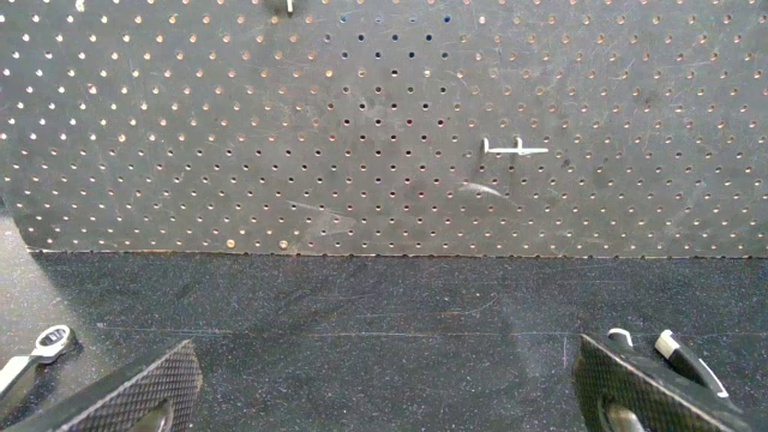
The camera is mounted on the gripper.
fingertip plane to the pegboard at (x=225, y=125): 25 centimetres
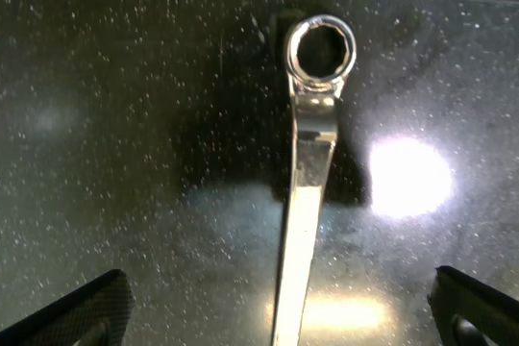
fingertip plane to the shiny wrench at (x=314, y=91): 4 centimetres
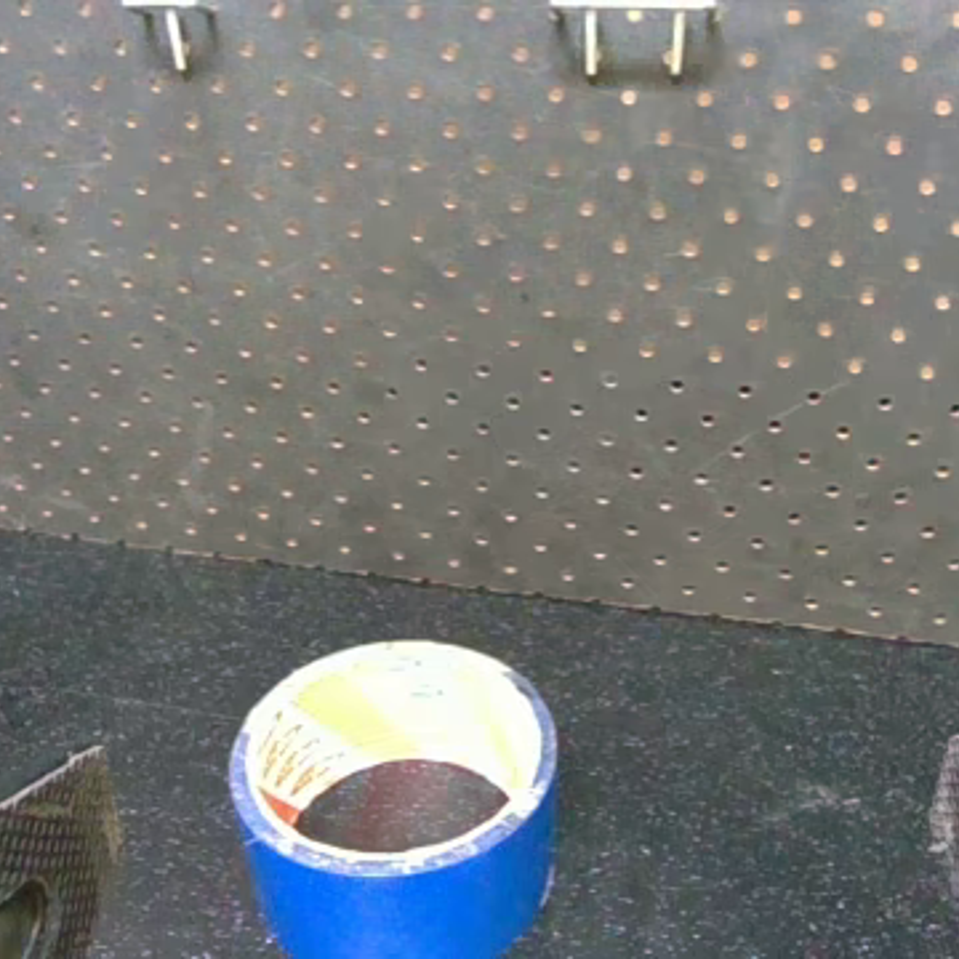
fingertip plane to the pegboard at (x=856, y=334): 24 centimetres
